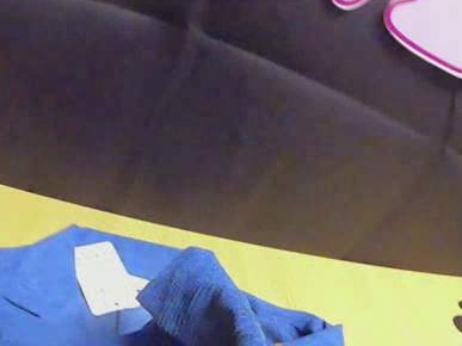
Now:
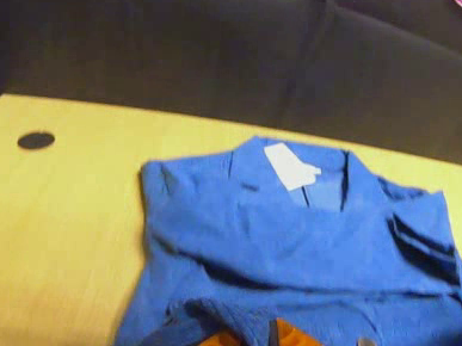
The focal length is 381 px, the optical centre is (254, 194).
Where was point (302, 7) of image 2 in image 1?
[153, 36]
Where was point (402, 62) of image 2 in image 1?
[302, 125]
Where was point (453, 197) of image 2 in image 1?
[361, 322]
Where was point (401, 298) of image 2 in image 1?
out of view
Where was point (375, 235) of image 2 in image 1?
out of view
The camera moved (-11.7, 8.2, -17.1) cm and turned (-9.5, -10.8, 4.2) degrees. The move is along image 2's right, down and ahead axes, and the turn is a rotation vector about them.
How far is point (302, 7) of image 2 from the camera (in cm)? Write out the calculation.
In image 1: (153, 36)
Lens distortion: too large to triangulate
Depth ≈ 46.0 cm
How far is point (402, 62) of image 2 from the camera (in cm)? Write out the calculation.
In image 1: (302, 125)
Lens distortion: too large to triangulate
Depth ≈ 52.7 cm
